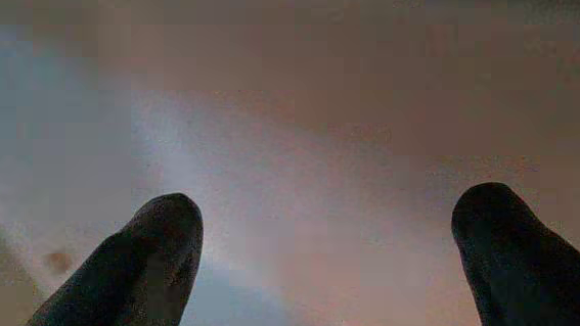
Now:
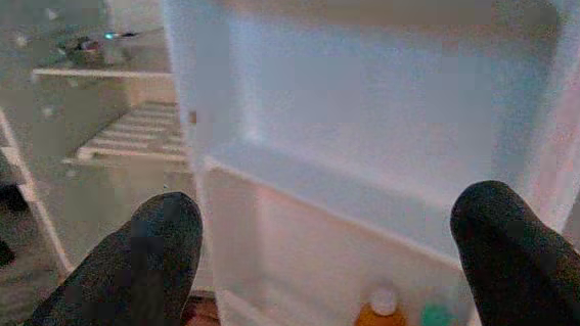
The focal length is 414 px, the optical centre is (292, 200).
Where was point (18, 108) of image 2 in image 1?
out of view
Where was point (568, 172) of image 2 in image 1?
out of view
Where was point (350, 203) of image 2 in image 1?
out of view
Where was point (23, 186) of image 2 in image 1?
out of view
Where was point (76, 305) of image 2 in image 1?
on the gripper
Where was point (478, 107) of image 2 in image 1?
out of view
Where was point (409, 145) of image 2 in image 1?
out of view
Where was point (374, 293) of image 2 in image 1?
out of view
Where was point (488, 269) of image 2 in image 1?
on the gripper
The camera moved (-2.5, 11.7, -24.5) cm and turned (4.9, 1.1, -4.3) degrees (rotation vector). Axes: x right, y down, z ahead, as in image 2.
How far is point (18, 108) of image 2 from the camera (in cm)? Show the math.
Match in image 1: out of view, so can't triangulate
Depth by eye ≈ 71.1 cm
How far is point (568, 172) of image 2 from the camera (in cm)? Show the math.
Match in image 1: out of view, so can't triangulate
Depth by eye ≈ 22.7 cm
